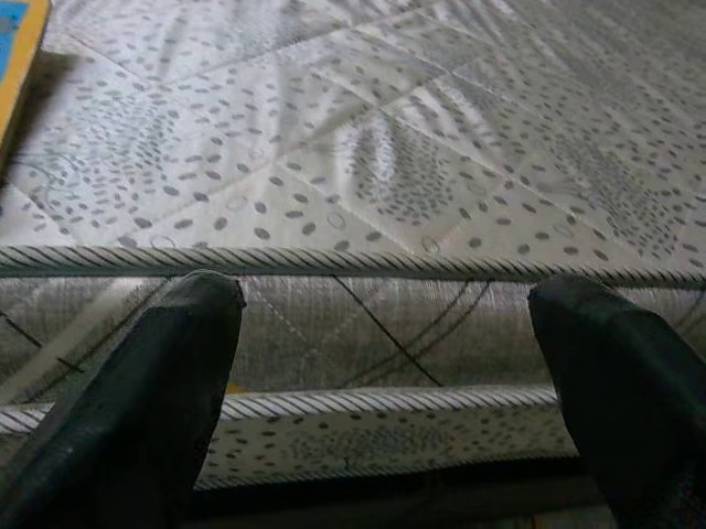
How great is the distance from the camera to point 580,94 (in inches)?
15.34

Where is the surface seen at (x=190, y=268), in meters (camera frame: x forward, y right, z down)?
(0.190, -0.069, 0.004)

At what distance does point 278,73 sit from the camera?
314mm

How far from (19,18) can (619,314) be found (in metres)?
0.315

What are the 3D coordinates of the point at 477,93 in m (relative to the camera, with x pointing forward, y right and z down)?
(0.350, 0.096, -0.130)

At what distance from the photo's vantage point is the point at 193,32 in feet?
1.092

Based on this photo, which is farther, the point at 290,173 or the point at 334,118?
the point at 334,118

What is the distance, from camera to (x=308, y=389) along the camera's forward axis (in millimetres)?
218

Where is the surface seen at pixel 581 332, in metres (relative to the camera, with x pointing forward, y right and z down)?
(0.080, 0.041, 0.013)

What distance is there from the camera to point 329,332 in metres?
0.204

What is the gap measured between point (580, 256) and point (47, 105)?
0.981ft

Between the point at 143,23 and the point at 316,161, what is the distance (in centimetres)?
19.2

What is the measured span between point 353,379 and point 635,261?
0.167 metres

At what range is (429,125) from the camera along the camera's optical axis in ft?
0.993

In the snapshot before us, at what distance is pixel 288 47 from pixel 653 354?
0.342 meters

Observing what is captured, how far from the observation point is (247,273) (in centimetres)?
19.4

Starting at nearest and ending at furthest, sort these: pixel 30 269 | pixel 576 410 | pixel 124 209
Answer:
pixel 576 410
pixel 30 269
pixel 124 209

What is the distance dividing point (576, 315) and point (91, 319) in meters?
0.178

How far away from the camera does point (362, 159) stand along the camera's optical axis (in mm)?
261

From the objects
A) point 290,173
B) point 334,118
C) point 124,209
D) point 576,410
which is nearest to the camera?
point 576,410

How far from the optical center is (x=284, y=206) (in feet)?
0.735

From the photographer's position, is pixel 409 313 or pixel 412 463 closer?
pixel 409 313

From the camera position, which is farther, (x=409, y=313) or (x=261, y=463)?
(x=261, y=463)
